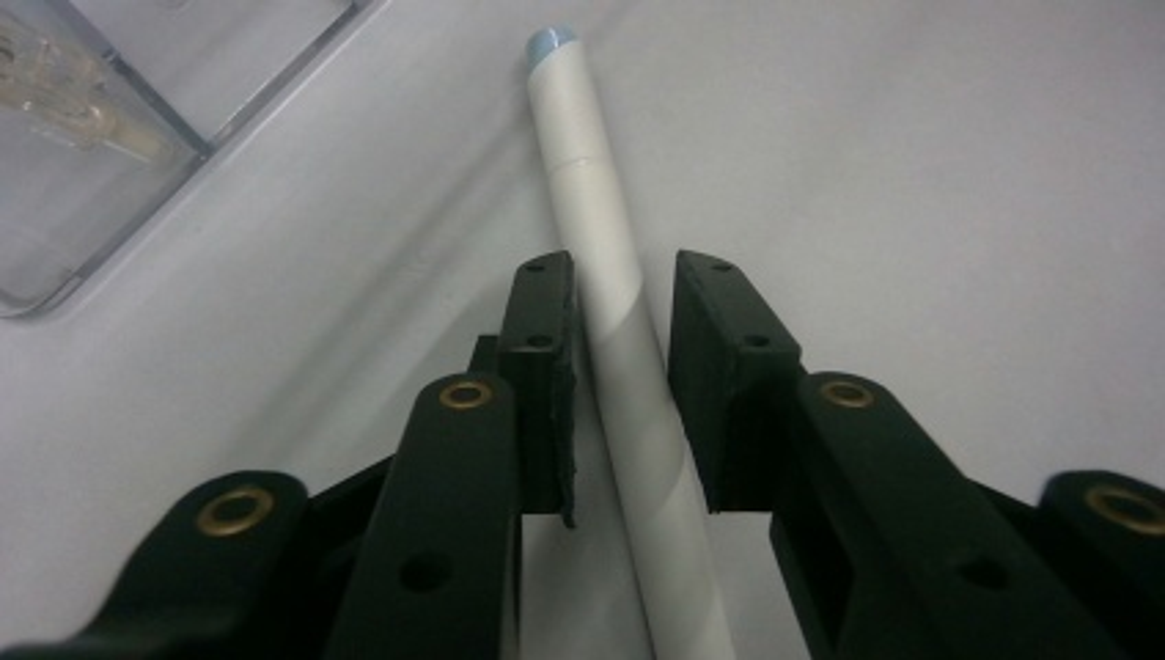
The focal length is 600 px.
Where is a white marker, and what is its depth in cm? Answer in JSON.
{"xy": [660, 499], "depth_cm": 9.0}
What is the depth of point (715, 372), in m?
0.079
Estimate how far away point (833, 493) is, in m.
0.060
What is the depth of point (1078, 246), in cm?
13.0
